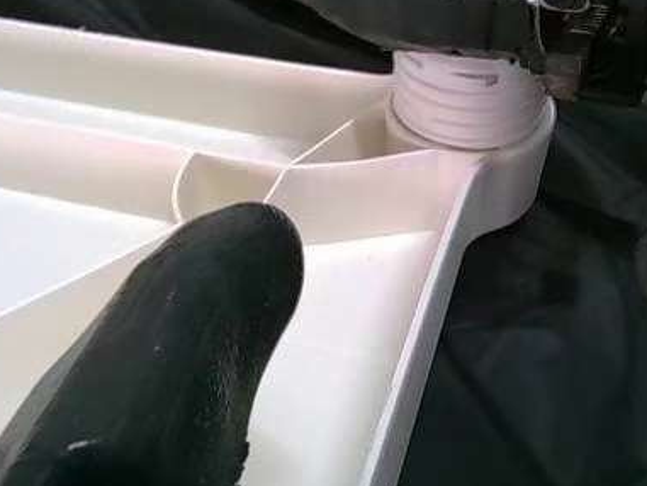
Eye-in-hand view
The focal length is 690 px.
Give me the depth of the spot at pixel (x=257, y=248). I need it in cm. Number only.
9.0
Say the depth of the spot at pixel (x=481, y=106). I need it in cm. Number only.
18.6
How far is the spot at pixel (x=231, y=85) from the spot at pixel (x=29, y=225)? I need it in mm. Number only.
76
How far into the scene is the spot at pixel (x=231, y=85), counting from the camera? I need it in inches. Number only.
9.3
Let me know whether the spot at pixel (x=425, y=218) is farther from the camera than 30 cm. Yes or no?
no
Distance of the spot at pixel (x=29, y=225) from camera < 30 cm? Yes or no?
yes
